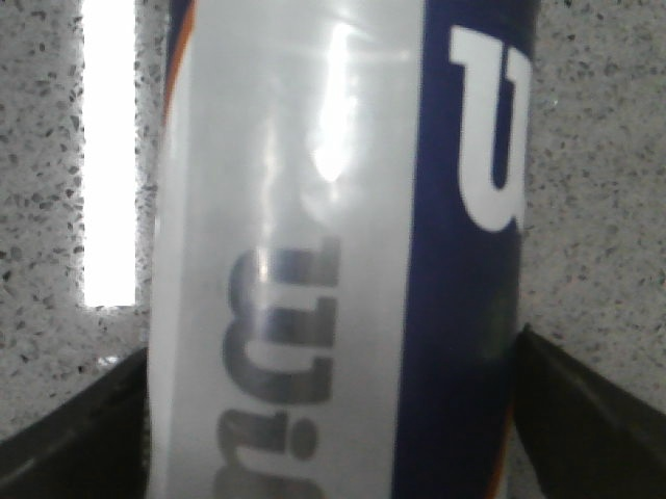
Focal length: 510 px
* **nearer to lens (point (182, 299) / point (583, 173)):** point (182, 299)
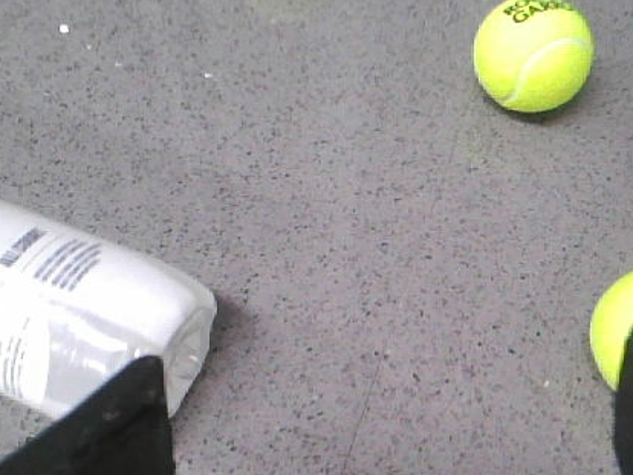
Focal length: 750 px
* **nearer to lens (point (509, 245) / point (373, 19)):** point (509, 245)
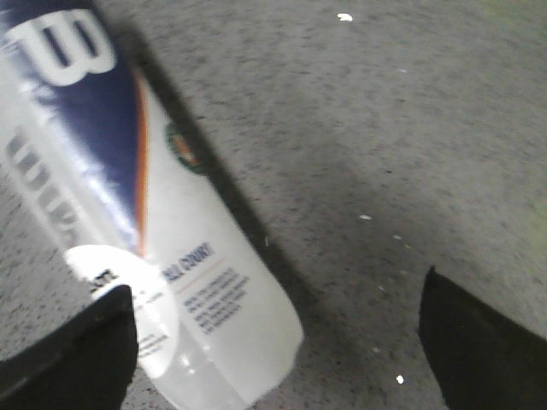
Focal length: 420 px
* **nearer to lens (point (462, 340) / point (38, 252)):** point (462, 340)
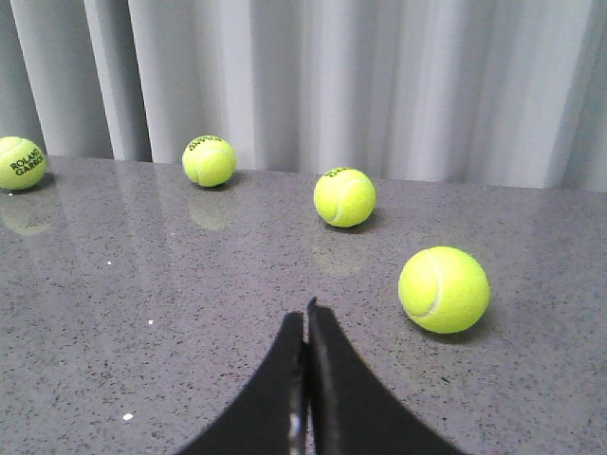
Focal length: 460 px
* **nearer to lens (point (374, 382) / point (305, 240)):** point (374, 382)
